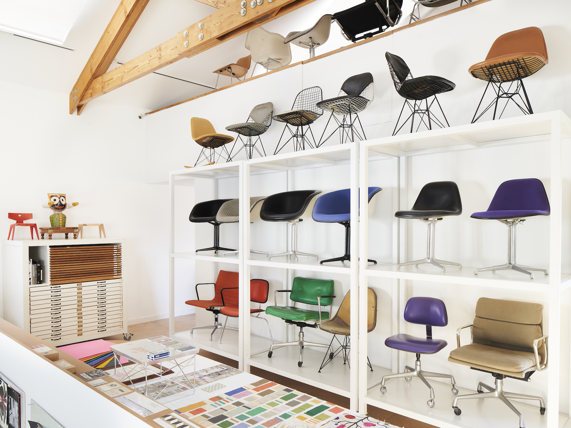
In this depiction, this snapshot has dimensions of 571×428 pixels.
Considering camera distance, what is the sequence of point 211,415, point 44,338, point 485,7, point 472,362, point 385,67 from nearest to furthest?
point 211,415 → point 472,362 → point 485,7 → point 385,67 → point 44,338

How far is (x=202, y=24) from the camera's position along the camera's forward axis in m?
3.84

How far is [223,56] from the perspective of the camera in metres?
6.28

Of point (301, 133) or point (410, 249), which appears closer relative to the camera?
point (410, 249)

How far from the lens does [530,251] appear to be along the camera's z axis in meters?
3.10

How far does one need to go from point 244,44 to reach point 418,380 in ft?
16.4

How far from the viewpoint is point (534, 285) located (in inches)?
93.9

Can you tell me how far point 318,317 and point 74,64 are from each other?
15.0 ft

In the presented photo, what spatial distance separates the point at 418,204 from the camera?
11.1ft

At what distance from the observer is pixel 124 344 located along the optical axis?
2.60m

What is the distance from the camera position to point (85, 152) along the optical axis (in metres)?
6.03

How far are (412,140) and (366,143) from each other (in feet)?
1.13

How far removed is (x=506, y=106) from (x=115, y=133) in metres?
5.36

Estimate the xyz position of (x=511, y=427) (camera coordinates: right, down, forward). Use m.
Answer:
(1.43, 1.35, 2.66)

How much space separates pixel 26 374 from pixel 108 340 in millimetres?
3971

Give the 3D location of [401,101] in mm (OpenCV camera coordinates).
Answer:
(1033, -997, 3727)

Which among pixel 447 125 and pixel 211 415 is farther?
pixel 447 125

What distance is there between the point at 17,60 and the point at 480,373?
6.04 m

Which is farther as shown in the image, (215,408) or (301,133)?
(301,133)

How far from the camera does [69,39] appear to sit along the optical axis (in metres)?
5.14

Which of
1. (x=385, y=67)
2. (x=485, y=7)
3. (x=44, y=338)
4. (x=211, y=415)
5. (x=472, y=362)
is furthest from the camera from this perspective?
(x=44, y=338)

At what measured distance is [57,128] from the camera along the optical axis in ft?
18.9

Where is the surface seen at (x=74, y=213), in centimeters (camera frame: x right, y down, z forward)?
(-299, 0, 588)
